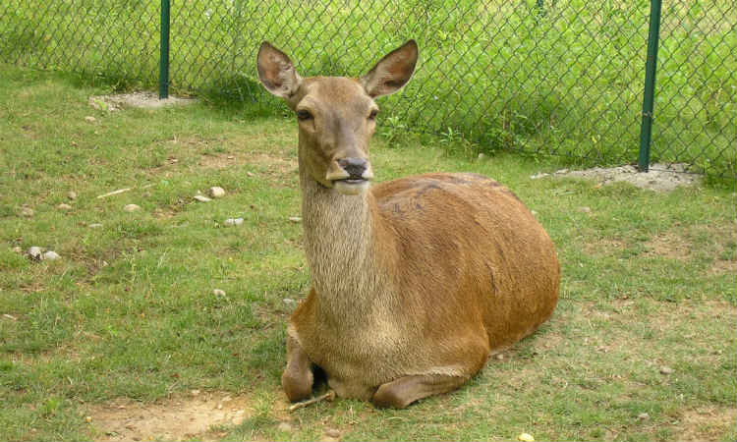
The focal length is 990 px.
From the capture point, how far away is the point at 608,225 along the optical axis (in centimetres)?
732

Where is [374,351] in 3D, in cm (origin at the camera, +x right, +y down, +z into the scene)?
(3, 62, 471)

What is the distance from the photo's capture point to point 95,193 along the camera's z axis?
25.7 ft

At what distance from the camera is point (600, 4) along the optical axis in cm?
954

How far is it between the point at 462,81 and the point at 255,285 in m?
4.04

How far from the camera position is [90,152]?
8.65m

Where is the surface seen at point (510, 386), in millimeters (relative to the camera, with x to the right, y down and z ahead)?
(716, 835, 4980)

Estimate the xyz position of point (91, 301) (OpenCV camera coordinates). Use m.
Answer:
(-1.66, 0.48, 5.92)

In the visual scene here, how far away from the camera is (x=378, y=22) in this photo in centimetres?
1052

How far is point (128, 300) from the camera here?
19.6 ft

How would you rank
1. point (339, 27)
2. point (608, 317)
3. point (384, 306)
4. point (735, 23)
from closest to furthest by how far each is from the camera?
point (384, 306) → point (608, 317) → point (735, 23) → point (339, 27)

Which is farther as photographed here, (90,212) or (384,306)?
(90,212)

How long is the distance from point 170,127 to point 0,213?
2.52m

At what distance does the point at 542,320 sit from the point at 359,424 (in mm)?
1590

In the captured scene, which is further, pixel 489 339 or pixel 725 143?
pixel 725 143

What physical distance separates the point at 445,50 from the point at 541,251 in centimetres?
462

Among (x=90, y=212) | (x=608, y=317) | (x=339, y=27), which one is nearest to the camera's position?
(x=608, y=317)

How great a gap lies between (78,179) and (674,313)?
191 inches

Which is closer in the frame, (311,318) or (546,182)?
(311,318)

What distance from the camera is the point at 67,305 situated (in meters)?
5.85

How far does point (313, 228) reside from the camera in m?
4.65

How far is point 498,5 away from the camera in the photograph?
10.3 m

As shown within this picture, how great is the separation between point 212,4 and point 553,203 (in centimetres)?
522
